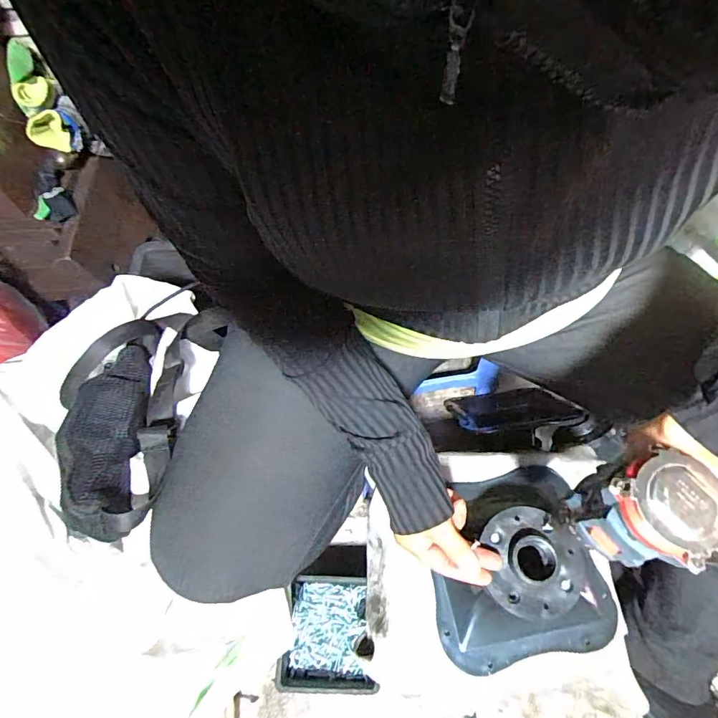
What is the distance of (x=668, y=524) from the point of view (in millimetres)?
237

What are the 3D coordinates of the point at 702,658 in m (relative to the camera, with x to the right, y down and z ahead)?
(0.411, 0.359, 0.533)

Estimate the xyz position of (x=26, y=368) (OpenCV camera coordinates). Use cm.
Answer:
(-37.7, 1.1, 50.6)

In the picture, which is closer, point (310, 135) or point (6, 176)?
point (310, 135)

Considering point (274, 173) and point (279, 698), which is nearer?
point (274, 173)

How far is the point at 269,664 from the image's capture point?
26.46 inches

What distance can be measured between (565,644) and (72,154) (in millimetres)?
882

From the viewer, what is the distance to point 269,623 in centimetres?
67.3

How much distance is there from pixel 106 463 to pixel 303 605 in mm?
355

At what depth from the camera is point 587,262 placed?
24.6 cm

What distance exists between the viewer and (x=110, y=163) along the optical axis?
704 mm

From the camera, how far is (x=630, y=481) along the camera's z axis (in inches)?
9.88

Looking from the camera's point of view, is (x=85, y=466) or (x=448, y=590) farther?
(x=448, y=590)

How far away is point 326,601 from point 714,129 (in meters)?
0.65

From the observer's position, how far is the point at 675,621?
20.93 inches

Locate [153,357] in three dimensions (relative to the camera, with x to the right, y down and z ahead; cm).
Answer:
(-23.2, -0.2, 50.3)

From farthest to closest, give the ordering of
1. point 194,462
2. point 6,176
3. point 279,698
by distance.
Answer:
point 279,698
point 6,176
point 194,462

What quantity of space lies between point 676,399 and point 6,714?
97.3cm

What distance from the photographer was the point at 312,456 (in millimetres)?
411

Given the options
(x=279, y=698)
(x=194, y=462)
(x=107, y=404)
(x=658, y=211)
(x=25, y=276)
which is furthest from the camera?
(x=25, y=276)

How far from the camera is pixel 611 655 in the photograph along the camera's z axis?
450 millimetres

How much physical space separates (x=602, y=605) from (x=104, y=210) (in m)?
0.82

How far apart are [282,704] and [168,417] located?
1.644 feet
